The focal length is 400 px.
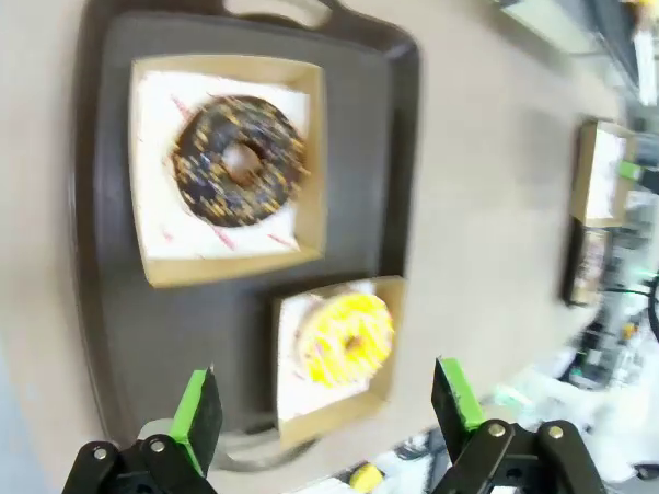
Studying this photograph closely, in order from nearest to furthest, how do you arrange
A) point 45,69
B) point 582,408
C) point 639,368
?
1. point 45,69
2. point 582,408
3. point 639,368

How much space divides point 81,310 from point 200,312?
0.095m

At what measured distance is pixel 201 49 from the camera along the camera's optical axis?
25.4 cm

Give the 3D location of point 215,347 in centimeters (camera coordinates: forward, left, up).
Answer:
(30.7, 9.3, -8.2)

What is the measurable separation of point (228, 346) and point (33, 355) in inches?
6.30

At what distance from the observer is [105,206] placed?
24.1cm

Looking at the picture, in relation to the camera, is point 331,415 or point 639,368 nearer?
point 331,415

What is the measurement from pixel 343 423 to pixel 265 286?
0.162 m

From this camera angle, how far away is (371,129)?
0.350m

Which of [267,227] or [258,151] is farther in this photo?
[267,227]

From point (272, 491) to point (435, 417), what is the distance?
25.8 centimetres

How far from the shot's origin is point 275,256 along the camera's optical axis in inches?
11.84

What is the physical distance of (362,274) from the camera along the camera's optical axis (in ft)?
1.243

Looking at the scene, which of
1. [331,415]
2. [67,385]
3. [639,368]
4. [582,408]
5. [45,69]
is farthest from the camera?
[639,368]

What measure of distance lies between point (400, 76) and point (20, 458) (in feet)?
1.580

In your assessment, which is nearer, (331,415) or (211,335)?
(211,335)

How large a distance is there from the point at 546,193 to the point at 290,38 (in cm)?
48.4

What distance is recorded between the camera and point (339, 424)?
1.188ft

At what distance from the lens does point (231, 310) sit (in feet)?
1.016

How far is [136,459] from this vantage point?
89mm

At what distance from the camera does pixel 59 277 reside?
0.759 ft

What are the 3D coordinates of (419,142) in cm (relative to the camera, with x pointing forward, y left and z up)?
(39.0, -9.3, 10.7)

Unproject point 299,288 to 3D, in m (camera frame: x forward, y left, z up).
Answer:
(0.341, 0.026, -0.036)
